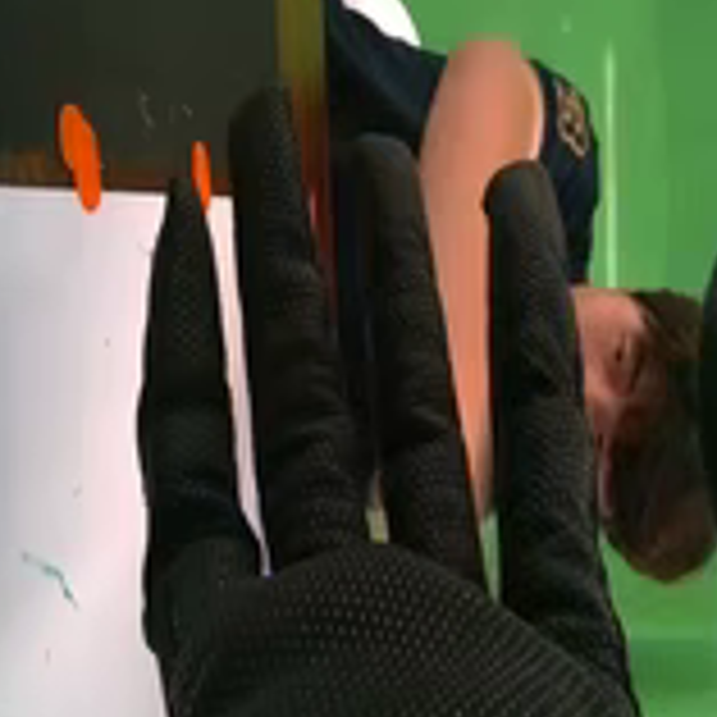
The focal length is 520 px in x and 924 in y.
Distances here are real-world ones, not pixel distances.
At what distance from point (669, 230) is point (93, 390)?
1.39m

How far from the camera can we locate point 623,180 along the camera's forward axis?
49.97 inches

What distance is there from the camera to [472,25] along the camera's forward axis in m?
1.31

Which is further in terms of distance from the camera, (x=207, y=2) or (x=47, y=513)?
(x=207, y=2)

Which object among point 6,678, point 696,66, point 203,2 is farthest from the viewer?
point 696,66

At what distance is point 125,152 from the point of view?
20.1cm

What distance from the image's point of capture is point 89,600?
0.592 ft

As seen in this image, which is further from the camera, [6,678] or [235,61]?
[235,61]

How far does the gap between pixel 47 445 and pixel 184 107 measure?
114mm

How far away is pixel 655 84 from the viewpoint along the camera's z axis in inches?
48.98

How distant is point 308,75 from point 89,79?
0.27 meters

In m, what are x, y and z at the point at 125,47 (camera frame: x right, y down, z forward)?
(-0.090, -0.068, 0.201)

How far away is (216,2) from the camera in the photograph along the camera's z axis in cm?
27.4

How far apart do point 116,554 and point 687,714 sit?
154.1 cm

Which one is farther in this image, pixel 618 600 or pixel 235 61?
pixel 618 600

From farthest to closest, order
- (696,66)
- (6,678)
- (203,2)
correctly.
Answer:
(696,66), (203,2), (6,678)

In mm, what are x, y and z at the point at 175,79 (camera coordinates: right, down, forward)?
(-83, -72, 235)

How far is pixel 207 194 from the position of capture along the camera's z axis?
26.4cm

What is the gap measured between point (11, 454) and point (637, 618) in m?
1.48

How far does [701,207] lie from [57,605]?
144.3 centimetres

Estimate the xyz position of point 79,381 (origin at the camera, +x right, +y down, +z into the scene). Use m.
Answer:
(-0.094, 0.004, 0.178)

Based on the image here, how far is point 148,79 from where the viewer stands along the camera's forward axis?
8.48 inches

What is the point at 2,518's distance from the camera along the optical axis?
149 mm
